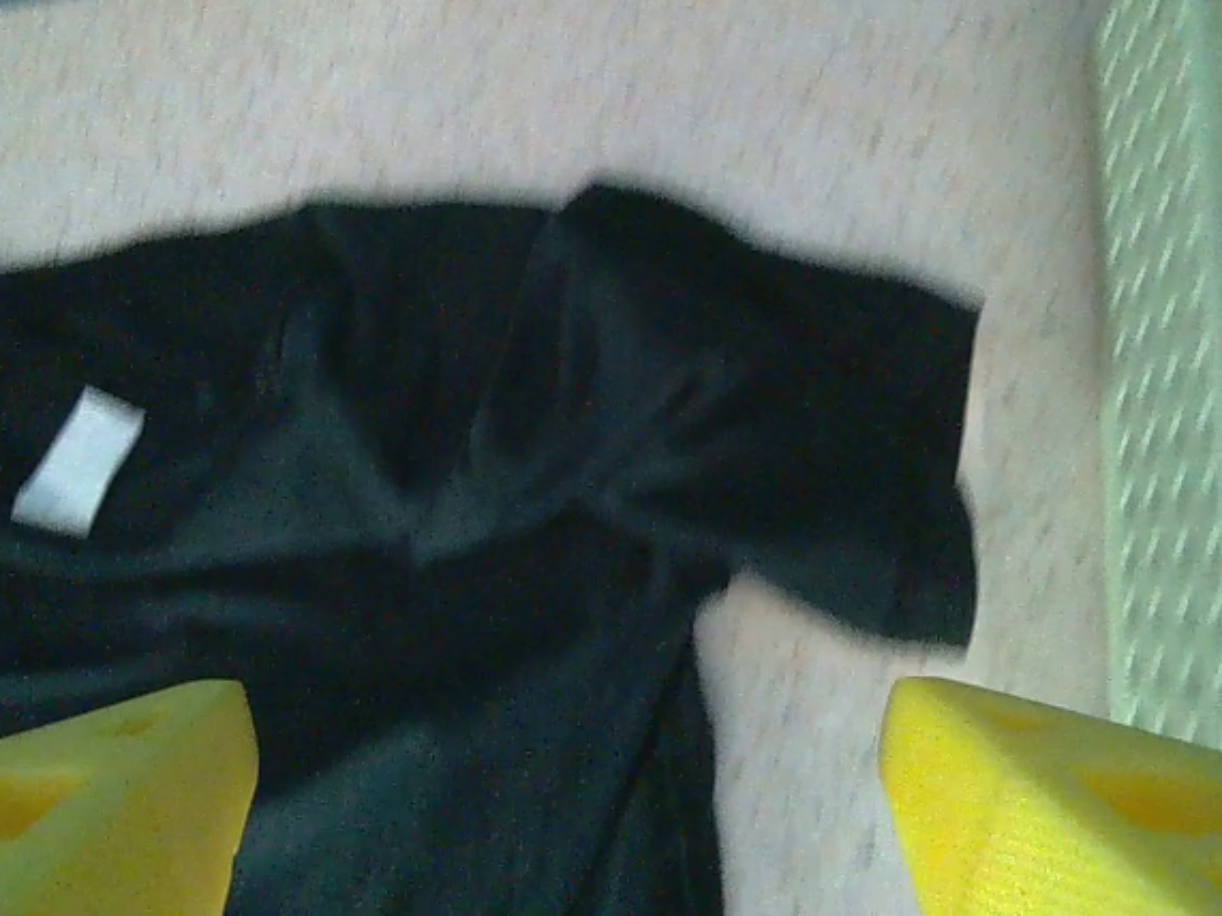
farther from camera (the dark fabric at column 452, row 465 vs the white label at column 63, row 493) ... the white label
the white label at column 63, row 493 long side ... 5.3 cm
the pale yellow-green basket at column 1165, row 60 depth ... 21.8 cm
